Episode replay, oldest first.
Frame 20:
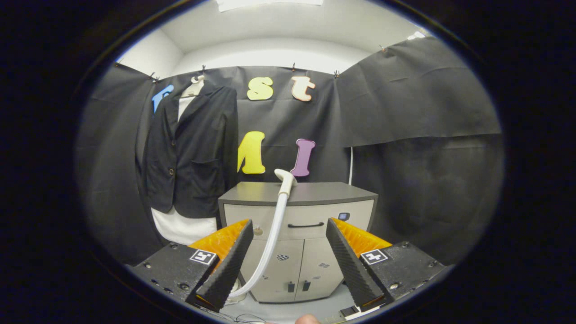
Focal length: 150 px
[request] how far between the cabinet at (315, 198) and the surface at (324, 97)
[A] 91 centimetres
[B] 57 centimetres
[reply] [A]
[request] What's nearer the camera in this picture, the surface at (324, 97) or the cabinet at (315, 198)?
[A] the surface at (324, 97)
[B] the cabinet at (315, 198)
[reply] [B]
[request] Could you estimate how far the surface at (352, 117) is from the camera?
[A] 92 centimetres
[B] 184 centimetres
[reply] [A]
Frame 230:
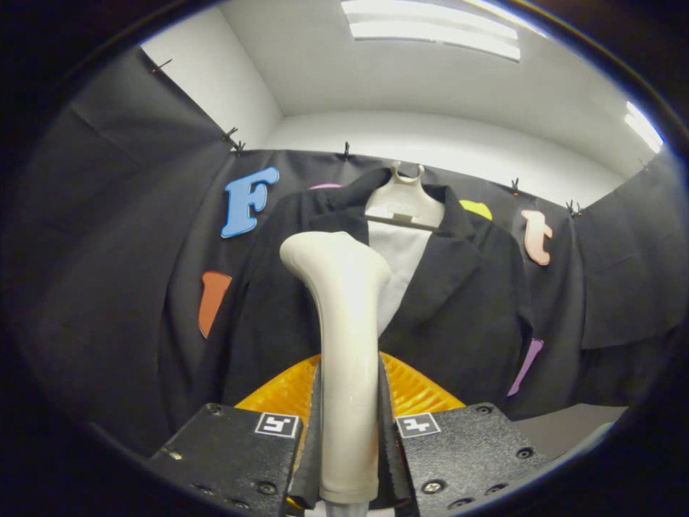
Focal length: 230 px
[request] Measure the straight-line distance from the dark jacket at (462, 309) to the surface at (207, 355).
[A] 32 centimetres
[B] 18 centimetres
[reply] [A]
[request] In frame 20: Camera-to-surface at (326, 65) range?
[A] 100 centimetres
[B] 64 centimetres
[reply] [A]
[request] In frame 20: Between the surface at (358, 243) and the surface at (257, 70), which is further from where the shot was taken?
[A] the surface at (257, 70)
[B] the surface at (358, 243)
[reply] [A]
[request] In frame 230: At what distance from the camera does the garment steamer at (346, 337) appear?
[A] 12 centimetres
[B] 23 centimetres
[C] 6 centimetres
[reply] [A]
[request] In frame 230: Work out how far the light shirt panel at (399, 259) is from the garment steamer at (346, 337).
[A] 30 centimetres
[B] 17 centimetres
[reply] [B]
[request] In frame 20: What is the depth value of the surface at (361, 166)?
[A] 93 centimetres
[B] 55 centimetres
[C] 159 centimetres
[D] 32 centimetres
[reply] [A]
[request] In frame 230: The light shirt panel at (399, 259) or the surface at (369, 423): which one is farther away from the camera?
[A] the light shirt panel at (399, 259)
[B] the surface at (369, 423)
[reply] [A]
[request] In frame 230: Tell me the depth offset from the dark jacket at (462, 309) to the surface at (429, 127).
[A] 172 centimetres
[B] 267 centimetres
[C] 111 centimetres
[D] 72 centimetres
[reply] [C]
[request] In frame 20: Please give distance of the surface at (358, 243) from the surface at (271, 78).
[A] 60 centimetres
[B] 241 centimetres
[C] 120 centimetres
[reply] [C]
